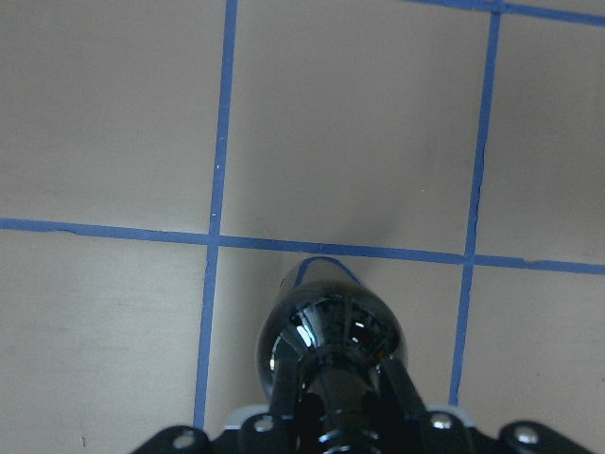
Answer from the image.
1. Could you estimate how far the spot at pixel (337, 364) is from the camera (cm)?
16.4 cm.
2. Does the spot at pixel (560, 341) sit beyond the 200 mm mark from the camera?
Yes.
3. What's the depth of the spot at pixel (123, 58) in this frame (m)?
0.366 m.
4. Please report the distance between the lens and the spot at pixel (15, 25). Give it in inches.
14.1 in.
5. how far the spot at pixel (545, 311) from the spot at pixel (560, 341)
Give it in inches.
1.3 in.
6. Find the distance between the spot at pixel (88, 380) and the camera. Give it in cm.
38.7 cm.
